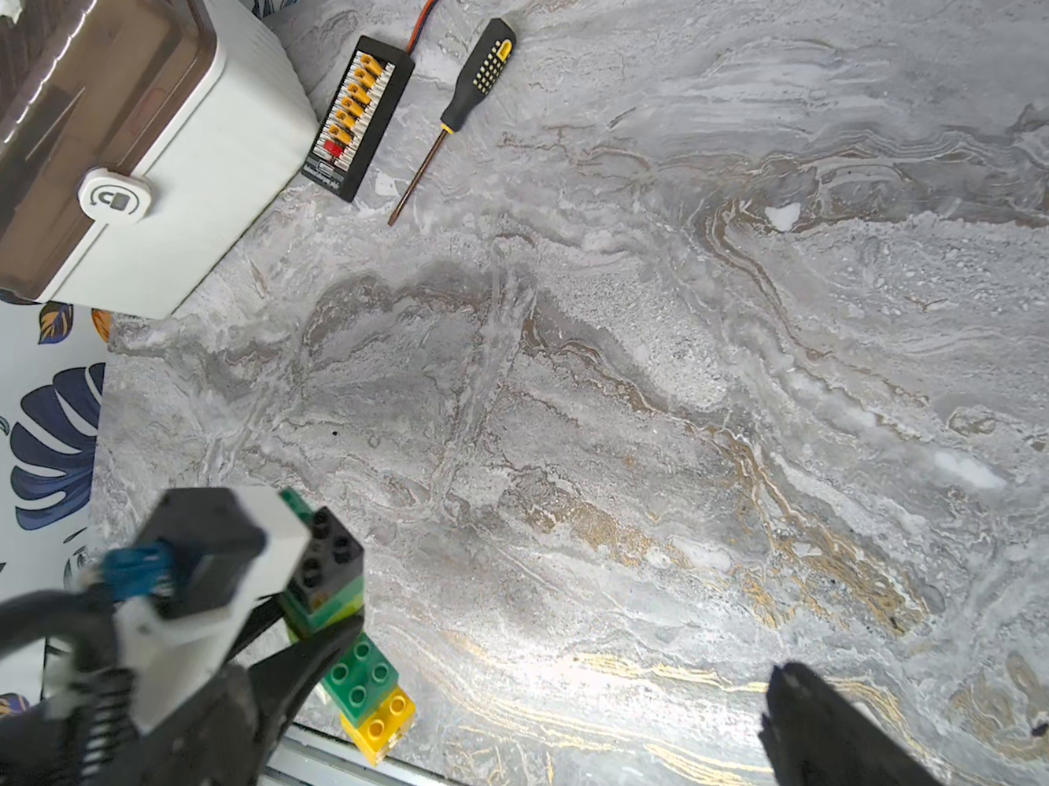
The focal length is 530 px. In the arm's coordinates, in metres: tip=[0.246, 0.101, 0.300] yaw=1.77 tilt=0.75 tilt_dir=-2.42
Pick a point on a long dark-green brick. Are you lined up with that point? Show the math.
Long dark-green brick: at (363, 670)
Spot straight below the gripper: (701, 547)
Error right in the picture ≈ -0.173 m
Error up in the picture ≈ -0.062 m
Picture right, in the arm's axes = (cos(yaw), sin(yaw)) = (cos(1.77), sin(1.77)) = (-0.198, 0.980)
Picture up, in the arm's axes = (-sin(yaw), cos(yaw)) = (-0.980, -0.198)
Move = error right × picture right + error up × picture up = -0.173 × (-0.198, 0.980) + (-0.062) × (-0.980, -0.198) = (0.095, -0.157) m
Goal = tip + move = (0.246, 0.101) + (0.095, -0.157) = (0.341, -0.056) m
Length of the move = √(0.095² + (-0.157)²) = 0.184 m
Lined up (within 0.02 m)? 0.184 ≥ 0.02, so no
